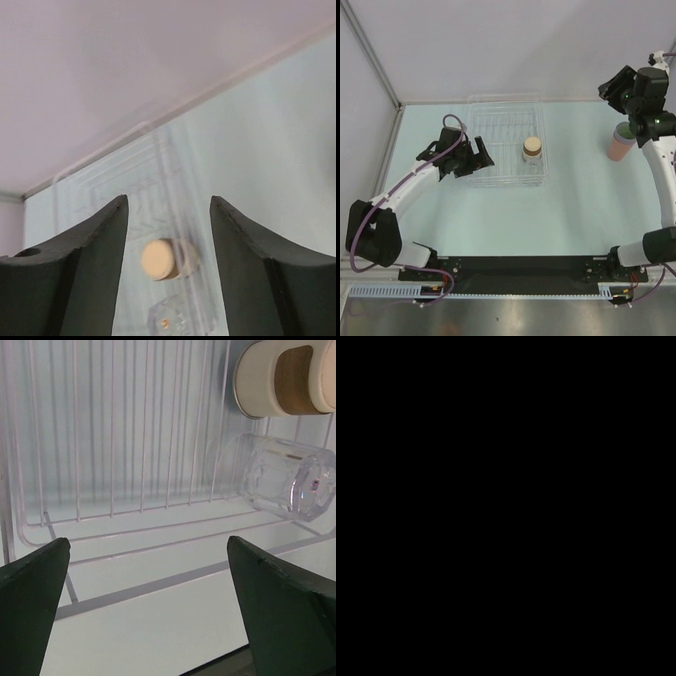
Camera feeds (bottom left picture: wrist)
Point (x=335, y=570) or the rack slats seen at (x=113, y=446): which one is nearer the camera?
the rack slats seen at (x=113, y=446)
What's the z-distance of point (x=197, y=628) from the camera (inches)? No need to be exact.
15 in
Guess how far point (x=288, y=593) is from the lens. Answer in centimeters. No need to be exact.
8 cm
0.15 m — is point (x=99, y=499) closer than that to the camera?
no
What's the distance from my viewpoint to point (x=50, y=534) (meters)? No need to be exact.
0.23 m
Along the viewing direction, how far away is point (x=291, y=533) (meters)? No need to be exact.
0.45 m
